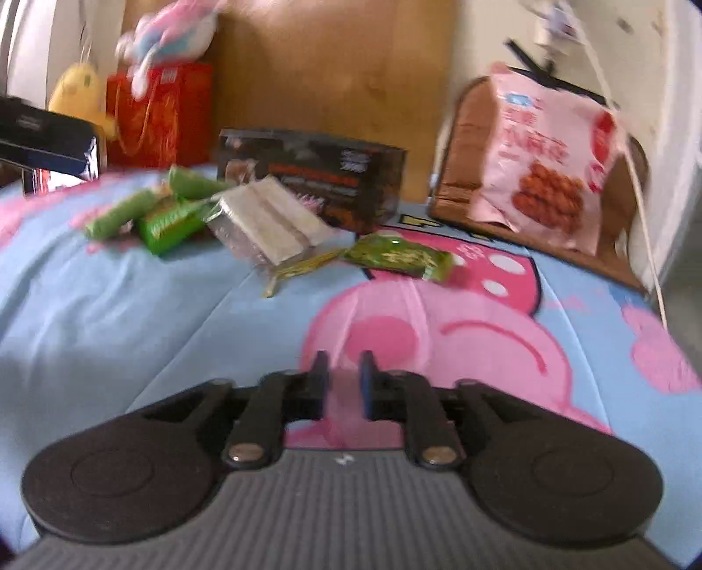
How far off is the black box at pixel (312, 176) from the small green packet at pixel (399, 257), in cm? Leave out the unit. 13.0
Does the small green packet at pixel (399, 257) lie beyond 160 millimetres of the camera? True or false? True.
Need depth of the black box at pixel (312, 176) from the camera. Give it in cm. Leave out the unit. 31.6
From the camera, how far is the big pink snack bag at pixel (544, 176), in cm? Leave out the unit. 34.1
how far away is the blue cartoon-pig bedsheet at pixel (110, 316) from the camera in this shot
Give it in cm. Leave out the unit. 16.6
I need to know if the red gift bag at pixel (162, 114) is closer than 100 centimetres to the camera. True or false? True.
